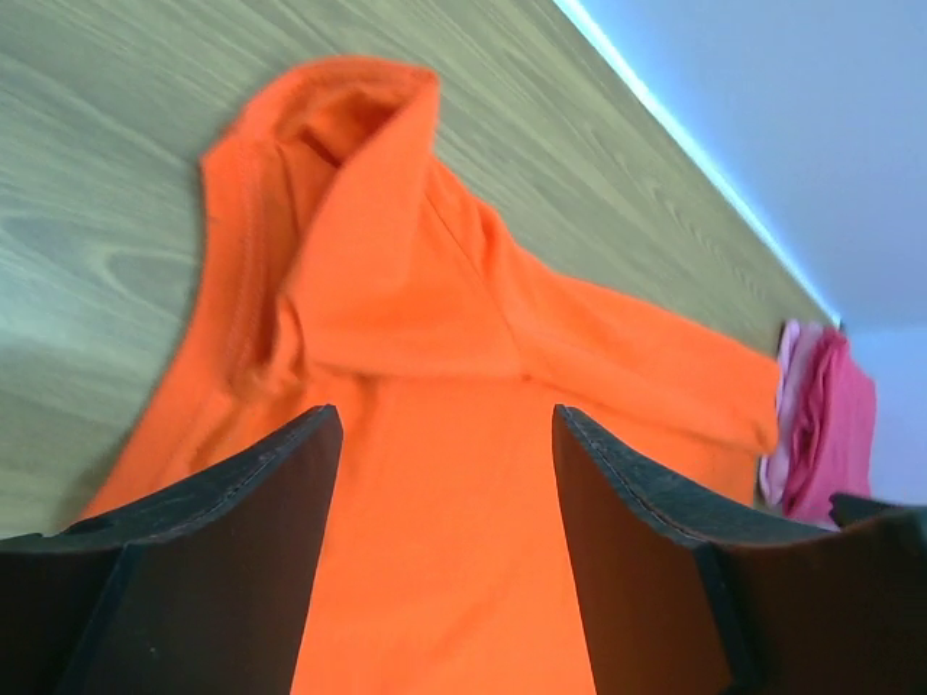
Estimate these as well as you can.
In the left-right direction, the orange cloth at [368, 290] is displaced from the claw by 43 millimeters to the left.
